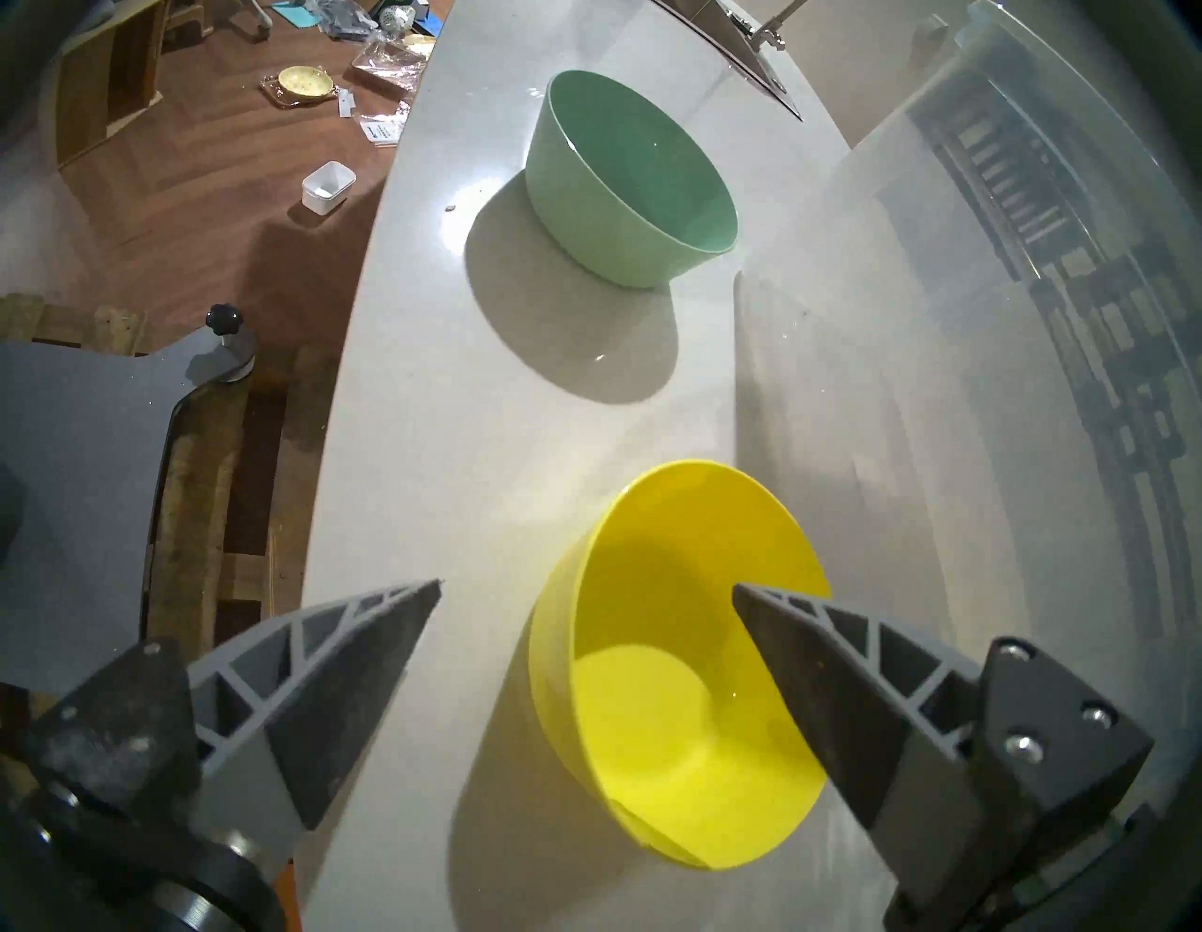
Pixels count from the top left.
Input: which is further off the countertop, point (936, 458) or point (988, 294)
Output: point (988, 294)
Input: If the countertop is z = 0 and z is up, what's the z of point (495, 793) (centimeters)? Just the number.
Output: 0.0
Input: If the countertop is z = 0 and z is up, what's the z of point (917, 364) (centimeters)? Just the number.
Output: 9.1
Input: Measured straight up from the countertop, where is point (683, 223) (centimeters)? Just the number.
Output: 1.9
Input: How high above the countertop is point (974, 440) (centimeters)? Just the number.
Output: 10.3
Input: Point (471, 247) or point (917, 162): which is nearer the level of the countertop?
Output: point (471, 247)
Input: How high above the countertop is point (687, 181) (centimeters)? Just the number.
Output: 3.2
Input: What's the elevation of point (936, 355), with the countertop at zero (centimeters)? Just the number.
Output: 10.0
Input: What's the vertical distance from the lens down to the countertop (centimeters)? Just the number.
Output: 14.2
